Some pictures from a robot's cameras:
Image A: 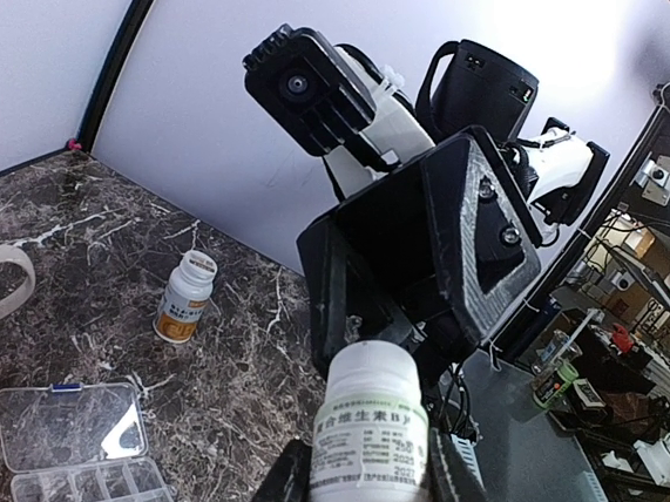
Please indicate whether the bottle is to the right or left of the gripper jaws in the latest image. left
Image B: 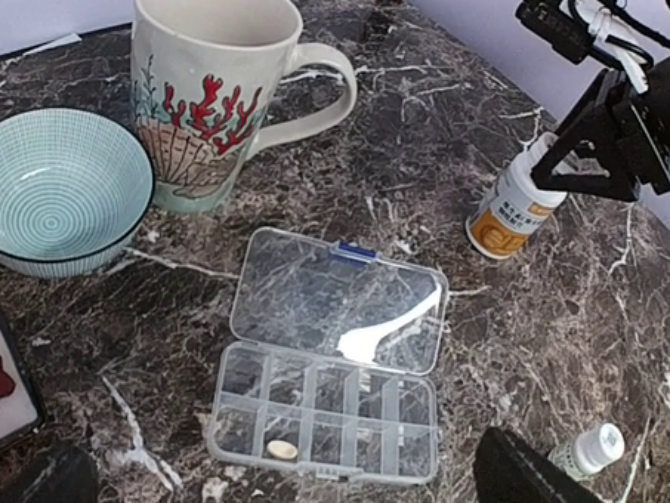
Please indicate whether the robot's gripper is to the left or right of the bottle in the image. left
